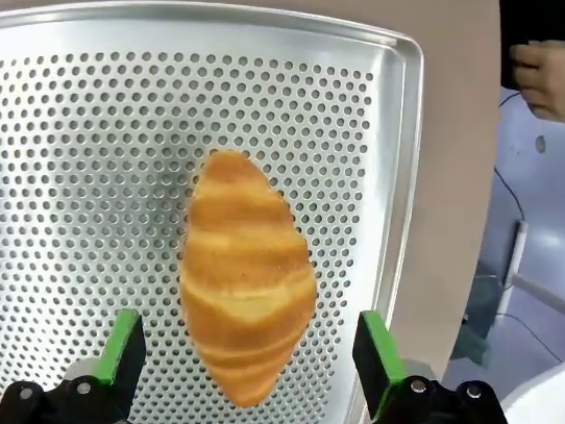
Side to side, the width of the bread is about sixty-four millimetres.
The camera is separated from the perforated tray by one hundred seventy-three millimetres.
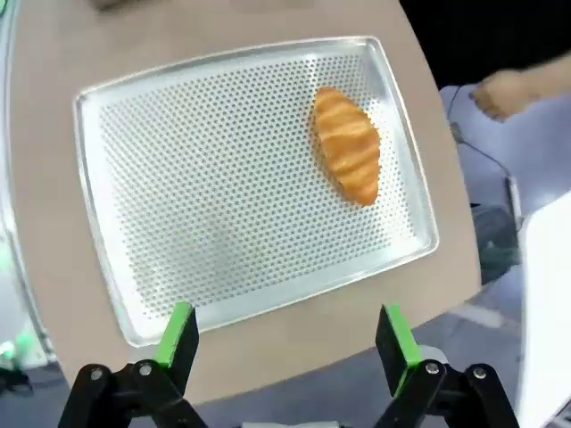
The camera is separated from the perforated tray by three hundred fifty millimetres.
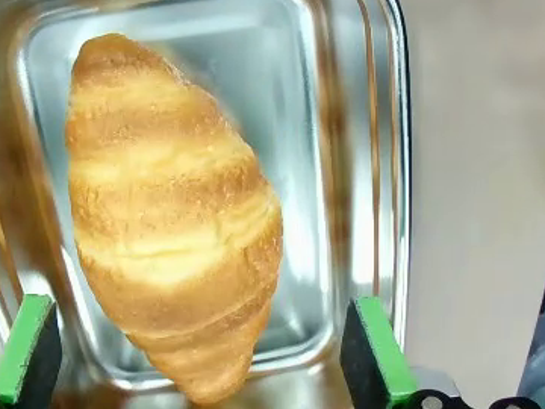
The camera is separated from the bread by one hundred fifty-four millimetres.
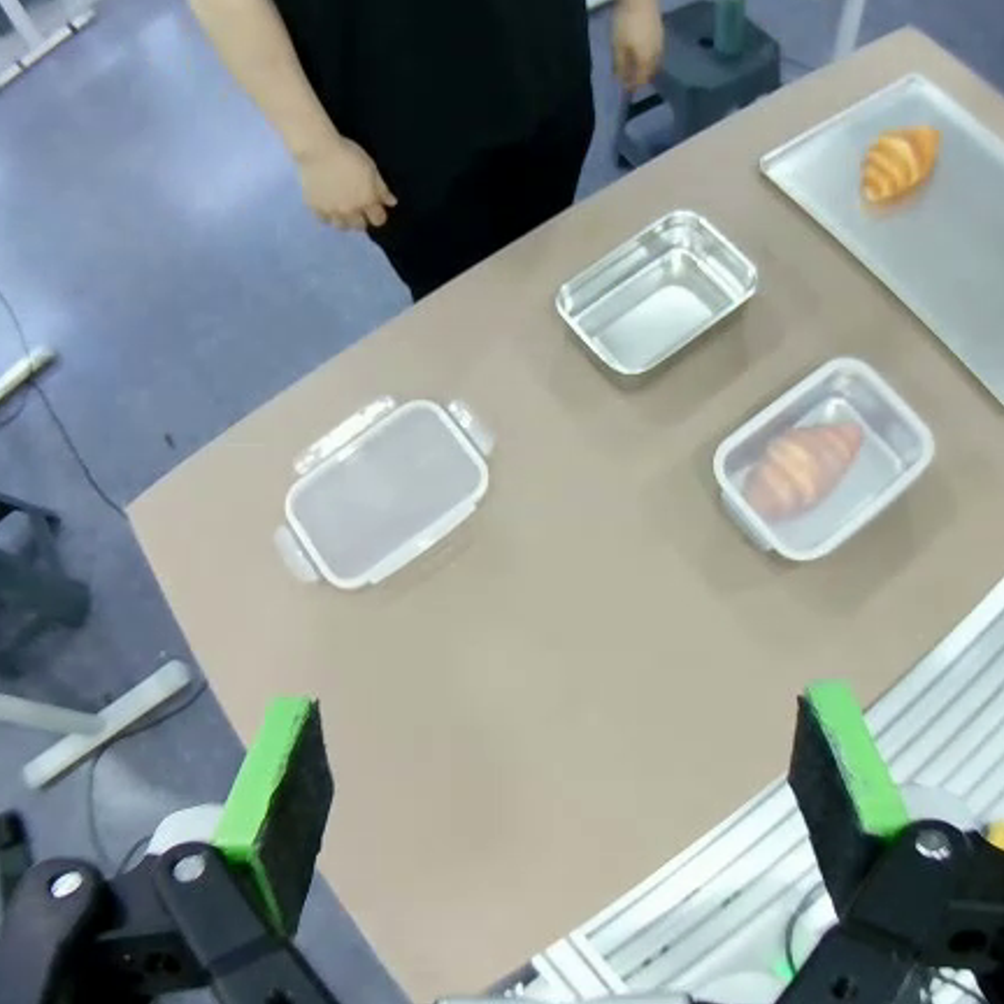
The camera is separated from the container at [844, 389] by seven hundred eighty-two millimetres.
